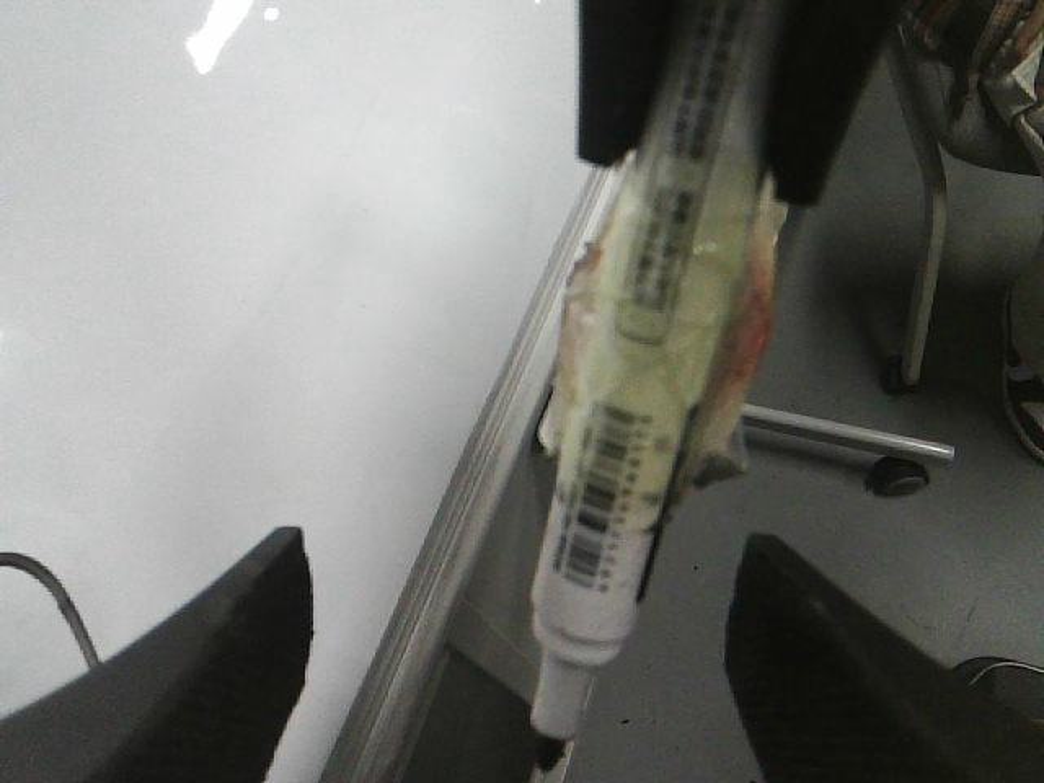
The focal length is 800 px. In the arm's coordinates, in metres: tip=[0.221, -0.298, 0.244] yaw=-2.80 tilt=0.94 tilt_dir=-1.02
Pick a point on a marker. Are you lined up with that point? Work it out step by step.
Marker: at (664, 327)
Going straight down, the gripper lands at: (520, 587)
Gap right in the image ≈ 0.026 m
Gap up in the image ≈ 0.019 m
Image right, in the arm's axes = (cos(yaw), sin(yaw)) = (cos(-2.80), sin(-2.80)) = (-0.942, -0.335)
Image up, in the arm's axes = (-sin(yaw), cos(yaw)) = (0.335, -0.942)
Move = gap right × image right + gap up × image up = 0.026 × (-0.942, -0.335) + 0.019 × (0.335, -0.942) = (-0.018, -0.027) m
Target = tip + move = (0.221, -0.298) + (-0.018, -0.027) = (0.203, -0.325) m
Length of the move = √((-0.018)² + (-0.027)²) = 0.032 m
Lined up (within 0.02 m)? 0.032 ≥ 0.02, so no
